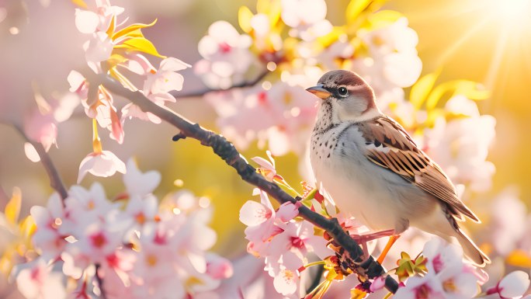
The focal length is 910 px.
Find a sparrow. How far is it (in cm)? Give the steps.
Location: (381, 166)
Opposite edges: (308, 88), (477, 265)
Span in the image = √((477 - 308)² + (265 - 88)²) = 245 px
True span ≈ 13.9 cm
Distance from the camera = focal length · true span / span in the image = 910 · 13.9 / 245 = 51.6 cm
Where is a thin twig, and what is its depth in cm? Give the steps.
Location: (251, 175)
Opposite edges: (85, 75), (397, 285)
Span in the image = √((397 - 85)² + (285 - 75)²) = 376 px
True span ≈ 17.4 cm
Distance from the camera = focal length · true span / span in the image = 910 · 17.4 / 376 = 42.1 cm
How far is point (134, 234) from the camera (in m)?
0.43
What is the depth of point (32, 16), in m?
0.44
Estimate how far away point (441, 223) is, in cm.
52.0
